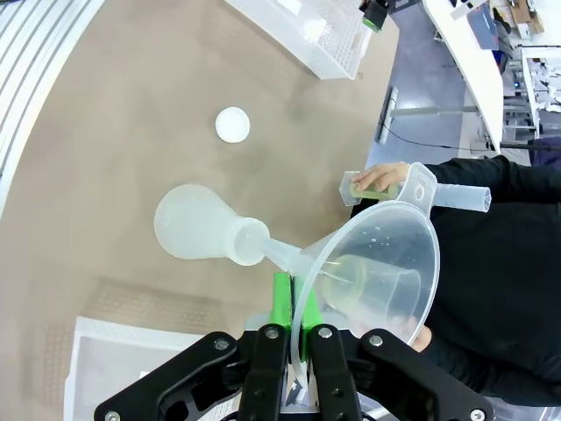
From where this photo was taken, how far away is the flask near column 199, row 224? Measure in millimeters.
around 345 millimeters
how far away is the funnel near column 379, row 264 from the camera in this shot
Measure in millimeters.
around 185 millimeters
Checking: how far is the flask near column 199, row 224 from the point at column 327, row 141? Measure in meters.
around 0.345 meters
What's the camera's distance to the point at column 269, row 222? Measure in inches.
around 20.9 inches
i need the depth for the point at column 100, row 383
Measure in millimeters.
around 365 millimeters
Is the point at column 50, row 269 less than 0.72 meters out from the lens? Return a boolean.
true
